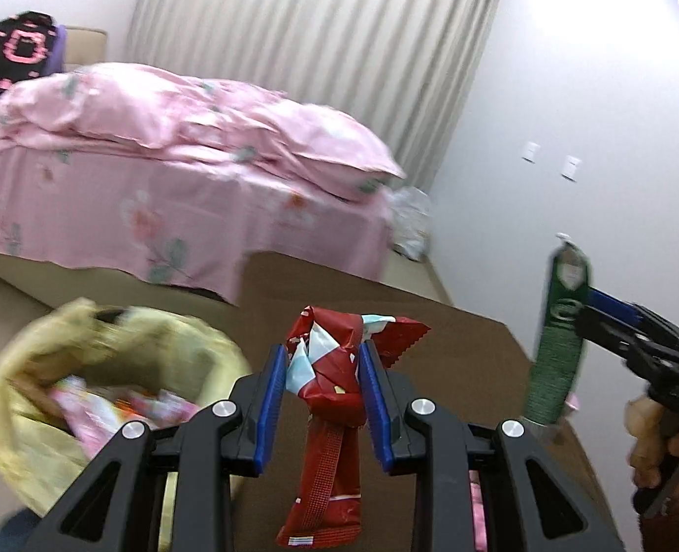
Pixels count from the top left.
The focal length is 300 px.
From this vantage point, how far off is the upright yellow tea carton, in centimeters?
I can't spot any upright yellow tea carton.
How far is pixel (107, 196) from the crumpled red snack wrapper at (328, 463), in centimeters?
62.2 cm
